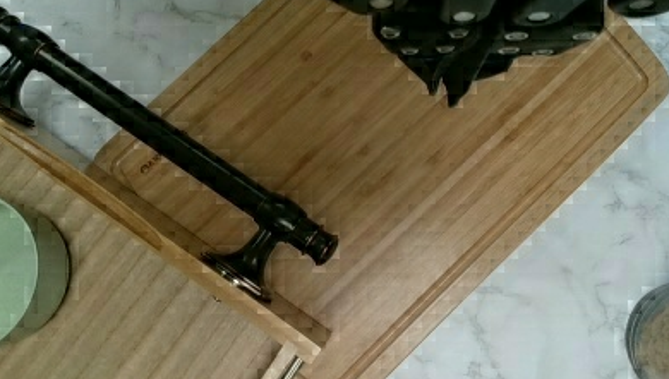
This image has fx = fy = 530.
**Question:** The cutting board at (415,172) is how far from the spot at pixel (431,304) (centimeters)?
**Answer:** 10.5 cm

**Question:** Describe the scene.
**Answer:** A wooden board with a groove around its edge lies on a marble-patterned surface, seen from above. A wooden piece with a dark bar handle overlaps it at the left, with a pale green round object on top. Black gripper fingers reach in from the top, and part of a round container shows at the right edge.

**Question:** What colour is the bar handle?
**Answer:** The bar handle is black.

